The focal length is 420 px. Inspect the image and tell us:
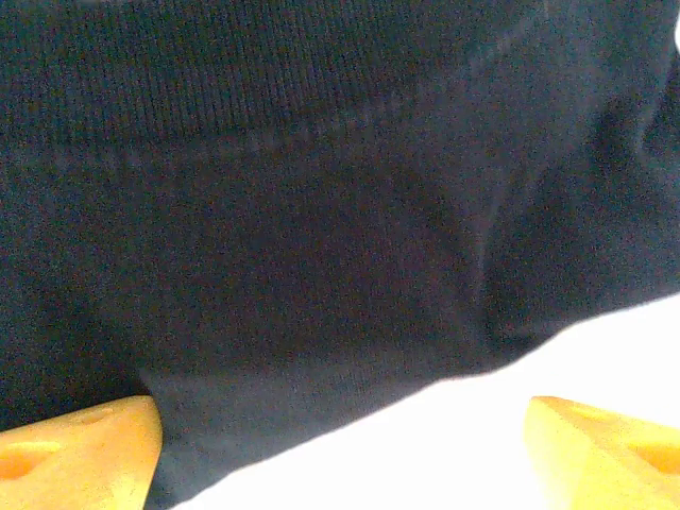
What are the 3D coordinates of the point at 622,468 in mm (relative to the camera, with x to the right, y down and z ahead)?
(43, 32, 63)

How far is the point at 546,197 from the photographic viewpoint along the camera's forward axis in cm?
12.4

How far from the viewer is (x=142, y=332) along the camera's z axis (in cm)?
8.9

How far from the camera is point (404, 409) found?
5.24 inches

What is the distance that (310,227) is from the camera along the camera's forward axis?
0.098 meters

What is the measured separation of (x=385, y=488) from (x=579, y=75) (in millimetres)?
139

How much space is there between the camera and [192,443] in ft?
0.328

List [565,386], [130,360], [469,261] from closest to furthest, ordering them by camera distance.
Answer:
[130,360] → [469,261] → [565,386]

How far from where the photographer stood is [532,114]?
11.3 cm

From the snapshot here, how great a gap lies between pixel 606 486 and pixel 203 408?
8.0 centimetres

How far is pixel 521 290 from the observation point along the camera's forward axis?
12.2 centimetres

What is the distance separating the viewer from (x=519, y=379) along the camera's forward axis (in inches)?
5.38

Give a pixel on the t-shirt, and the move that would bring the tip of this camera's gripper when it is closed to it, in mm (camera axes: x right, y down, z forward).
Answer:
[319,213], offset (-6, -46, 5)

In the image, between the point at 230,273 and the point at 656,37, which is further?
the point at 656,37

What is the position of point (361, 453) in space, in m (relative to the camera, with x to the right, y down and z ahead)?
(0.007, 0.062, 0.133)

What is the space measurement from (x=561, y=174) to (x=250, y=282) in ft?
0.317

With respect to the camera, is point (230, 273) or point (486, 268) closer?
point (230, 273)

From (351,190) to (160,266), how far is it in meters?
0.046
